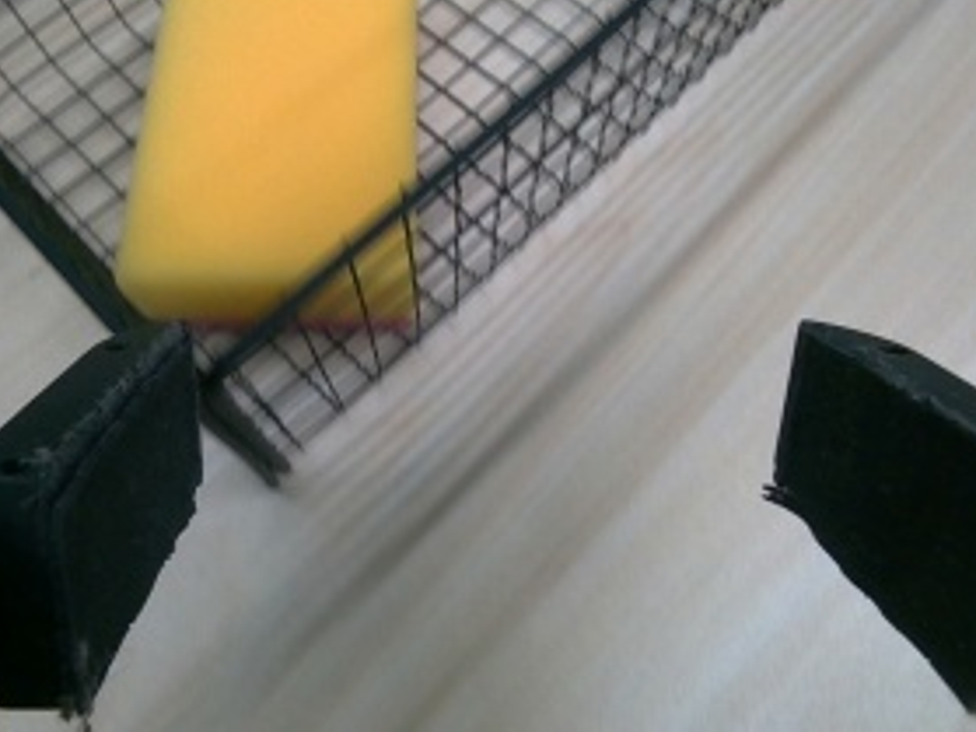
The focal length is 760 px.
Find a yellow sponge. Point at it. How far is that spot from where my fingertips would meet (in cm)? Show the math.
Where the fingertips would meet: at (488, 362), depth ≈ 11.4 cm
Yellow sponge: at (278, 155), depth ≈ 18.3 cm
Forward = object depth - fingertip depth = 18.3 - 11.4 = 6.9 cm
Right of the fingertips ≈ -4.5 cm
Down from the fingertips ≈ -4.5 cm
Total distance = √(forward² + right² + down²) = √(6.9² + (-4.5)² + (-4.5)²) = 9.4 cm
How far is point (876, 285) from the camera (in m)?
0.203
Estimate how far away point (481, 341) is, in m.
0.201
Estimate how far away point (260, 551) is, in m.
0.184
